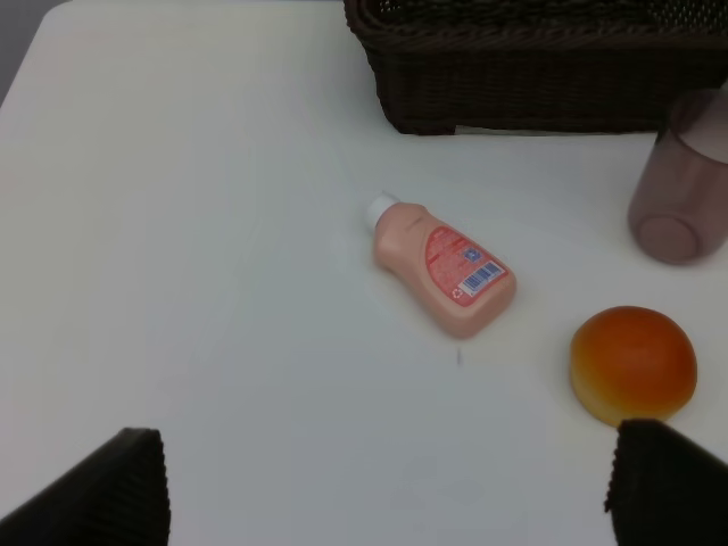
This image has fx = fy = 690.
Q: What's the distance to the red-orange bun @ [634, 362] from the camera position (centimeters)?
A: 36.3cm or so.
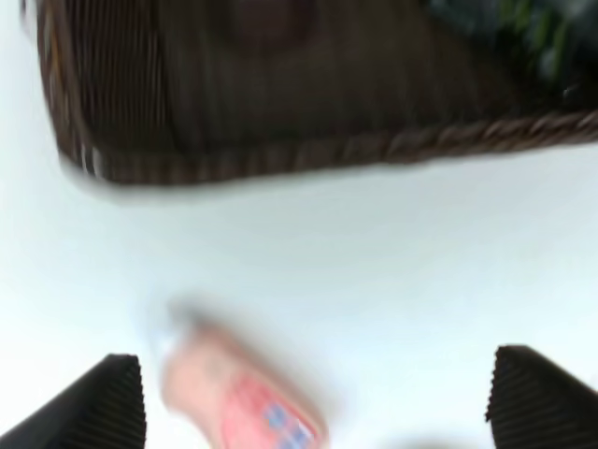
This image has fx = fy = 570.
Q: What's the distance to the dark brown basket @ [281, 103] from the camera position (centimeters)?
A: 34.8cm or so.
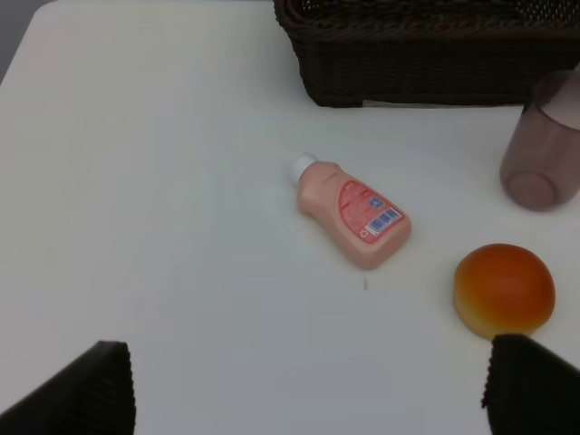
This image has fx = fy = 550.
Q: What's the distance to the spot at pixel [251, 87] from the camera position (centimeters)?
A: 54.8cm or so.
